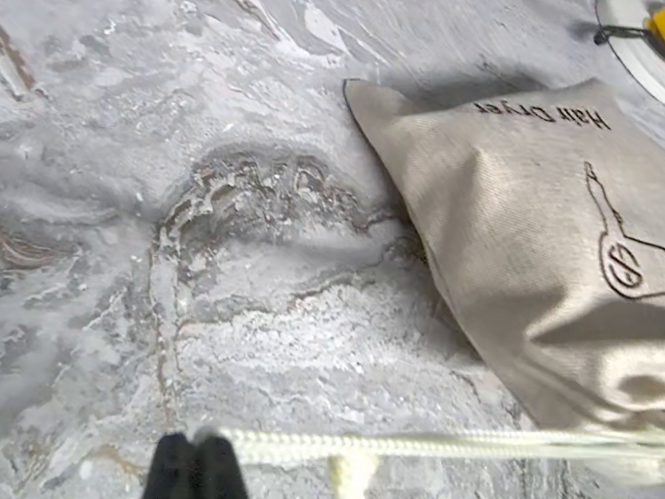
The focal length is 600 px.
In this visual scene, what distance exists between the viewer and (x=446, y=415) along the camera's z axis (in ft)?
1.027

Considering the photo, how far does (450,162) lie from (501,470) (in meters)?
0.136

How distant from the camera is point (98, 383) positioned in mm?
220

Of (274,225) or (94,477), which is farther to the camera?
(274,225)

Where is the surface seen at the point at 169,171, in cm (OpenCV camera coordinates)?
(-7.5, -3.3, 26.1)

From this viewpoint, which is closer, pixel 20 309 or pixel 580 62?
pixel 20 309

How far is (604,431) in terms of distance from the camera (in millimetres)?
268

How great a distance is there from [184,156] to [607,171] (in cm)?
21.7

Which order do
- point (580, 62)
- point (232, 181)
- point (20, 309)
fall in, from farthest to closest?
point (580, 62)
point (232, 181)
point (20, 309)

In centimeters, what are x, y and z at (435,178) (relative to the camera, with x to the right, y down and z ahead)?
(4.8, -3.5, 31.4)

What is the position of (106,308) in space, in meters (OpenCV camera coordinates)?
(-0.089, 0.022, 0.228)

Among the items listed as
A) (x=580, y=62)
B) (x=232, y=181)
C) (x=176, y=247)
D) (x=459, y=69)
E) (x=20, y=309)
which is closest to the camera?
(x=20, y=309)

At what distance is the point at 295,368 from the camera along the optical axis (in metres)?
0.271

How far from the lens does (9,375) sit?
202 millimetres

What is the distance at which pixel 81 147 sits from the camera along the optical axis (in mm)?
239

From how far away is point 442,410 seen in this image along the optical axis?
31.3cm

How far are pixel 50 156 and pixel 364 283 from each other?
0.525ft

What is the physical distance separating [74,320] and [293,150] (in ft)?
0.455

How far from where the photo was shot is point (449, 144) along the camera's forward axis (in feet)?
1.037

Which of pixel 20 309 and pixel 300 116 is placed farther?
pixel 300 116

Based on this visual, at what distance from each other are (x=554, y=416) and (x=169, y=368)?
15.6cm

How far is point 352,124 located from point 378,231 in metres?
0.058

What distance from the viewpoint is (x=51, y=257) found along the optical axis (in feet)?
0.722
